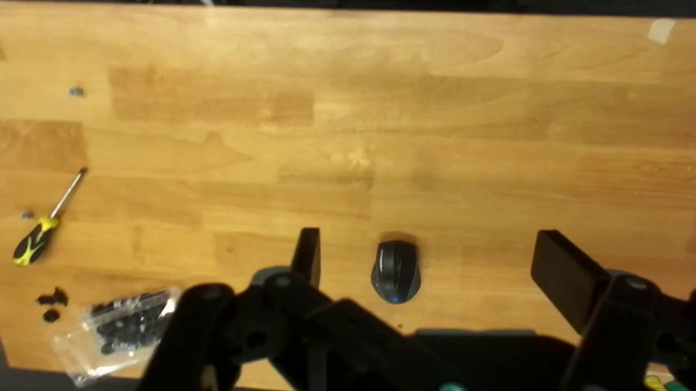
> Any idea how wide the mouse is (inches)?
roughly 2.6 inches
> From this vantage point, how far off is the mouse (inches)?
roughly 21.4 inches
